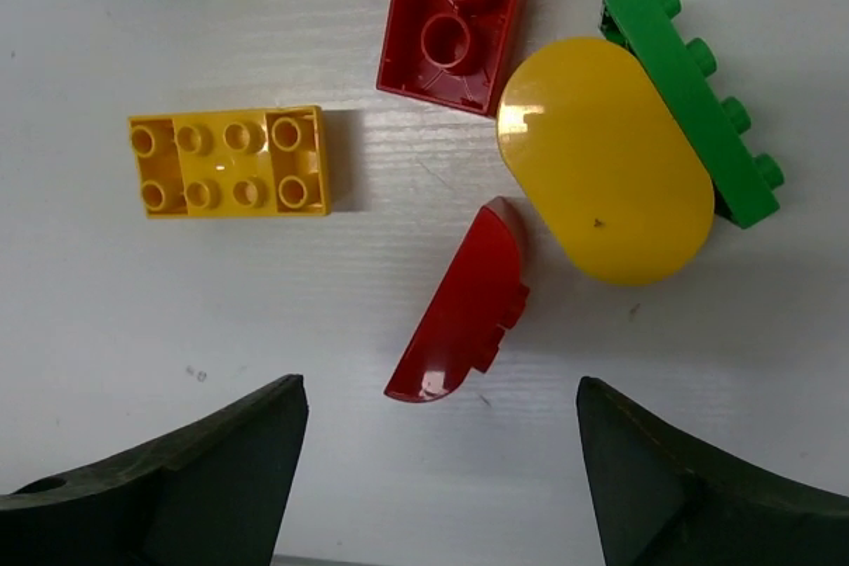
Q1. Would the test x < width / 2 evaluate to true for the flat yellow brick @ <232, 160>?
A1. yes

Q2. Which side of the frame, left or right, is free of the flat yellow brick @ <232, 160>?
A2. right

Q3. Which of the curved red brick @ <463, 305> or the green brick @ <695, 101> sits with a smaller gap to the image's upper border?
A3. the green brick

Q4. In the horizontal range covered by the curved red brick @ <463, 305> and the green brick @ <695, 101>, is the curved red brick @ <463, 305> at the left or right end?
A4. left

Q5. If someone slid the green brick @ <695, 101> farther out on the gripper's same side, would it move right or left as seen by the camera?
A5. right

